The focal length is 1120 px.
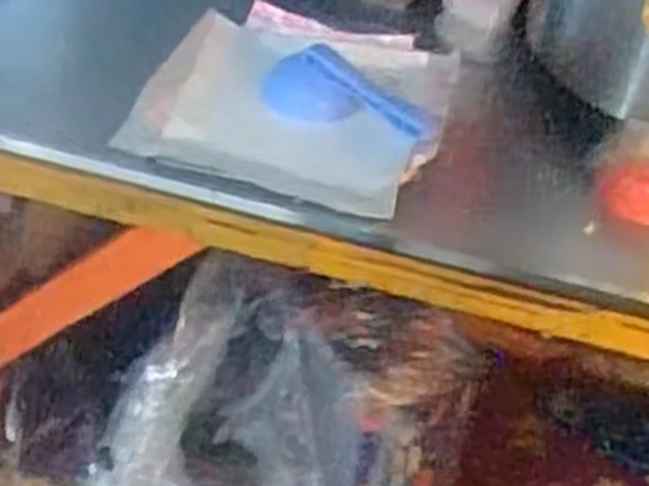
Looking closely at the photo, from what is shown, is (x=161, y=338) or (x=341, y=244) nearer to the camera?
(x=341, y=244)

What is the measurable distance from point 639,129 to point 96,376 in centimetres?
73.5

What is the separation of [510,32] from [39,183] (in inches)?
22.29

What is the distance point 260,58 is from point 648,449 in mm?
677

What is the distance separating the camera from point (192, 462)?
141.9 centimetres

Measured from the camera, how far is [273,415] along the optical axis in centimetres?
136.0

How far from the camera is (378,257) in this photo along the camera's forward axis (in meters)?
1.086

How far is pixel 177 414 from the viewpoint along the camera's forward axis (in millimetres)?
1406

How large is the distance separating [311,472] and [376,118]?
47.1 centimetres

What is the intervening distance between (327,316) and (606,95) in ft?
1.333

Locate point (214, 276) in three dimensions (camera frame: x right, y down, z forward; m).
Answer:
(-0.135, 0.041, 1.365)

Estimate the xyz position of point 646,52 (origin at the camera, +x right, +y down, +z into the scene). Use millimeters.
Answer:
(335, -198, 1166)

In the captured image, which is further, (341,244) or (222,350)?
(222,350)

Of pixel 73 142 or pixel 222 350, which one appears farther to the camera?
pixel 222 350

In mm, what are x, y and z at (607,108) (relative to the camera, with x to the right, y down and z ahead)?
(318, -152, 1259)

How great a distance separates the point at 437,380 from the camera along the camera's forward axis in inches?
50.01

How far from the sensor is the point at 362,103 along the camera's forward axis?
1.174 m

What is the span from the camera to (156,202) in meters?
1.129

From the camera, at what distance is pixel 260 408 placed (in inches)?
53.62

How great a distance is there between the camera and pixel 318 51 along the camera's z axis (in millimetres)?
1218

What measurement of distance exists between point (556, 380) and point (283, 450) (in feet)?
1.123

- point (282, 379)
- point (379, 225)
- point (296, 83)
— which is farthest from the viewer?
point (282, 379)

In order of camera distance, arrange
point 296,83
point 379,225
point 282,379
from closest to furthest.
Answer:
point 379,225 < point 296,83 < point 282,379
